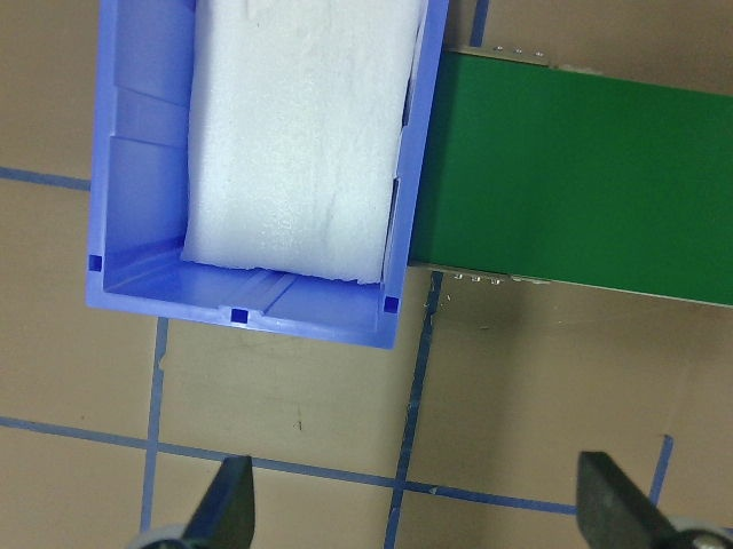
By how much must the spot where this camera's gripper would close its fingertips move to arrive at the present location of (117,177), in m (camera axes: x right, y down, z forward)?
(-0.173, -0.120, 0.177)

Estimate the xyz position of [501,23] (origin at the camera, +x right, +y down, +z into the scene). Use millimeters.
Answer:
(107, -206, 431)

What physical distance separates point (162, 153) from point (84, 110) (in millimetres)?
121

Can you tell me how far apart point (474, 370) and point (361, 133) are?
0.233m

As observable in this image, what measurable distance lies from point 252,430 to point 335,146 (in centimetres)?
27.5

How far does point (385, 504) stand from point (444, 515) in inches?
2.30

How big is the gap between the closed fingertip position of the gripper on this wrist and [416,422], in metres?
0.347

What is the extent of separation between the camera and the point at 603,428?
49.3 cm

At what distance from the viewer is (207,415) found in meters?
0.502

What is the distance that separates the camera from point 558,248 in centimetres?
39.0

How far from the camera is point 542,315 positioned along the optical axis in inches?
18.68

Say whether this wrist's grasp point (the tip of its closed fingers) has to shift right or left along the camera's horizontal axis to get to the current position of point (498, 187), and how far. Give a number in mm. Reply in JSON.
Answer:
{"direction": "right", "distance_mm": 81}

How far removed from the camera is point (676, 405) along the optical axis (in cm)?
48.7

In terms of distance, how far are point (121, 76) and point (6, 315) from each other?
29.4 cm

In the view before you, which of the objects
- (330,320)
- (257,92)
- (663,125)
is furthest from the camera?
(257,92)

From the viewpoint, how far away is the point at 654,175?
38.0 cm

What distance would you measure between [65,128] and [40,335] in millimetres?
191

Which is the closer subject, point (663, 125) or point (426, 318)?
point (663, 125)

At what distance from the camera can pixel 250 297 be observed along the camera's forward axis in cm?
36.8

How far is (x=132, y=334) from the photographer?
1.604 feet

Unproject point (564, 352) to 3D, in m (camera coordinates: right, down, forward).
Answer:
(0.176, 0.069, 0.480)

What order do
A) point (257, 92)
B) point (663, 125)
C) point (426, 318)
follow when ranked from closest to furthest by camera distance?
point (663, 125) < point (257, 92) < point (426, 318)

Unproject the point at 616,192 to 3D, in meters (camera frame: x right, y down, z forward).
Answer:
(0.178, -0.061, 0.383)

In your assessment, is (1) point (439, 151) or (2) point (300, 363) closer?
(1) point (439, 151)

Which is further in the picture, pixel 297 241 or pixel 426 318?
pixel 426 318

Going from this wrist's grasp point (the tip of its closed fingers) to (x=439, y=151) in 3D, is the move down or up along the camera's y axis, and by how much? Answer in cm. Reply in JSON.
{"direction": "up", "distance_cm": 14.7}

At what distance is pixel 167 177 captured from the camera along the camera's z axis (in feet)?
1.330
